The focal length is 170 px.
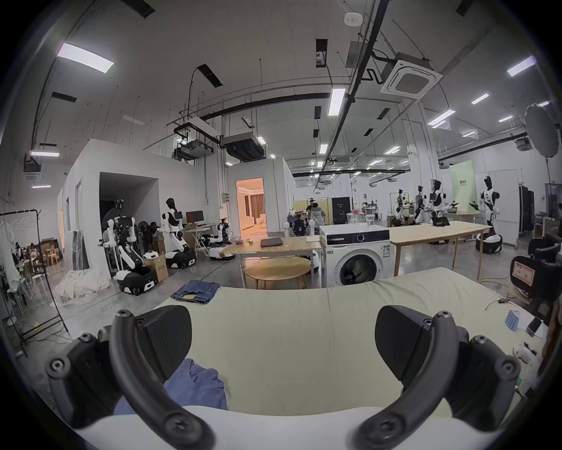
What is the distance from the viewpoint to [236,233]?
6784mm

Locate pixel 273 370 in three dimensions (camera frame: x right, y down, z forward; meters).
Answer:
(-0.025, 0.470, 0.406)

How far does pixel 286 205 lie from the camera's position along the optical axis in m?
6.433

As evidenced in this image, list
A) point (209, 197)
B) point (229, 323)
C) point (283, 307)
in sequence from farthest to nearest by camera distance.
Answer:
point (209, 197)
point (283, 307)
point (229, 323)

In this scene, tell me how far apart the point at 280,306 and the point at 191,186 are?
592.6cm

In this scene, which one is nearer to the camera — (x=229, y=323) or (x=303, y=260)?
(x=229, y=323)

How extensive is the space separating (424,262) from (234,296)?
3.253 metres

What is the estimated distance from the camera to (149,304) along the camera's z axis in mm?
1679

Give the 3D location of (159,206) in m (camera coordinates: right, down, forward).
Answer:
(-3.575, -0.543, 4.024)

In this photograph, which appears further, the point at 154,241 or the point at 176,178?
the point at 176,178

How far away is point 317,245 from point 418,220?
188.30 inches

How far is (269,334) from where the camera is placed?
60.3cm

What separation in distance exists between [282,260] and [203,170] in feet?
17.907

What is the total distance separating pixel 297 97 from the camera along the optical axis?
3.158 meters

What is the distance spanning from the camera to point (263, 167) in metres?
6.347

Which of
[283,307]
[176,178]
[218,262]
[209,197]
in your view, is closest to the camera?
[283,307]

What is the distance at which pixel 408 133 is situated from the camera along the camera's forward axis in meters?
4.742

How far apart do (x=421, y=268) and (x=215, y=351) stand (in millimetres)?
3096

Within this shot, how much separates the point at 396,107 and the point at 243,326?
8.590m

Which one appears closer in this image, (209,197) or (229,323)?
(229,323)

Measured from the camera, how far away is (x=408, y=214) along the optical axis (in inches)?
212.85

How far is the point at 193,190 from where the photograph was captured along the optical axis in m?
5.483

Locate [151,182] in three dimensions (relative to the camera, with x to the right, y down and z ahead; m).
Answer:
(-3.959, -1.323, 3.966)
